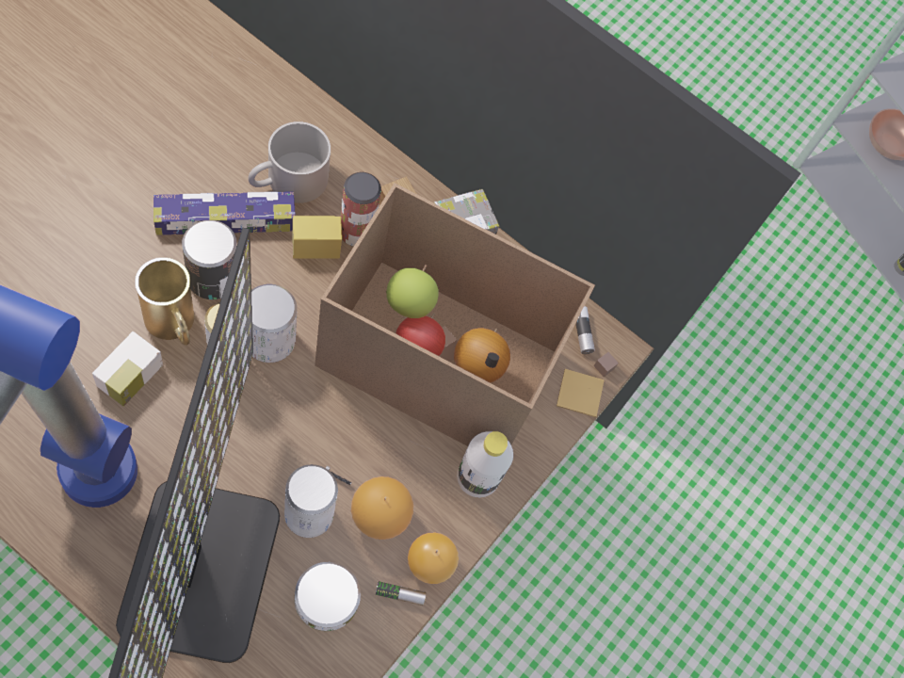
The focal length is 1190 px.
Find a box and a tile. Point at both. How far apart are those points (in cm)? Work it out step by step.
Box: at (224, 210), depth ≈ 173.5 cm
Tile: at (580, 393), depth ≈ 173.5 cm
Gap across the image ≈ 58.5 cm
Depth gap = 173.5 − 173.5 = 0.0 cm
Total distance = √(gap across the image² + depth gap²) = √(58.5² + 0.0²) = 58.5 cm
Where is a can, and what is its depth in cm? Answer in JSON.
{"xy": [359, 204], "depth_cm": 167.0}
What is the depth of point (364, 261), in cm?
163.8
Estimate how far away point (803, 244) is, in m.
2.786
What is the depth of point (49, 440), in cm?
144.5
